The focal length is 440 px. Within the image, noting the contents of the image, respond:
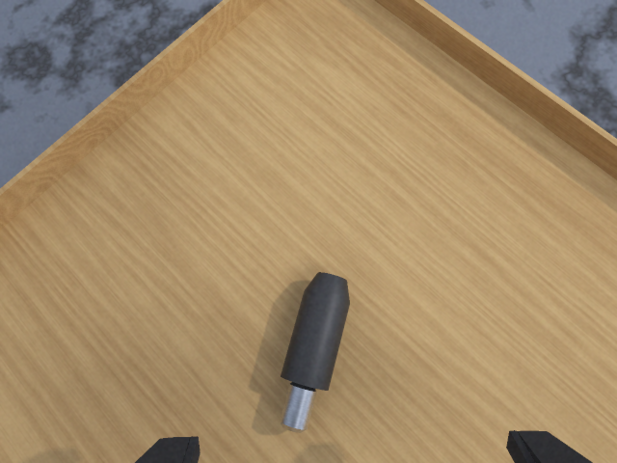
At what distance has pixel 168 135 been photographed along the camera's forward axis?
0.18 meters

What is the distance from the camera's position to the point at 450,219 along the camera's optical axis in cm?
15.9

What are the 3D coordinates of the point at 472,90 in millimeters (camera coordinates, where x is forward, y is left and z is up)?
(172, -64, 55)

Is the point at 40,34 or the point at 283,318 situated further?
the point at 40,34

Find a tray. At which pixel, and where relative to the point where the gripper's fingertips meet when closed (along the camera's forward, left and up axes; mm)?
(287, 189), offset (68, 18, 62)

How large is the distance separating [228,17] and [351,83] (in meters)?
0.06

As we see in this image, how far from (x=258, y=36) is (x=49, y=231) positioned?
0.373 ft

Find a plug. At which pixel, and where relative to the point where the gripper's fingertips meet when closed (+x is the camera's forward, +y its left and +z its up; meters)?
(313, 347), offset (0.037, 0.008, 0.011)

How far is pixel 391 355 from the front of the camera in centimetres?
14.8

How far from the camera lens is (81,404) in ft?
0.49

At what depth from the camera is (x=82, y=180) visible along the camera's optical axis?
17.3cm

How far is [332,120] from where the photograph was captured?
0.567ft

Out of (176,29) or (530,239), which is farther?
(176,29)

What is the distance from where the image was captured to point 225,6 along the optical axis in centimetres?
17.5

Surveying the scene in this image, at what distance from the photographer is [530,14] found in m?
0.19

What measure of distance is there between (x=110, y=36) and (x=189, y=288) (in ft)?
0.40

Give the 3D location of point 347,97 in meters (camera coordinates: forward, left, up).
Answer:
(0.175, -0.015, 0.052)

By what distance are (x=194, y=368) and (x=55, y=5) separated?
178 mm

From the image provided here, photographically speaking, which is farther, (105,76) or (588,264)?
(105,76)
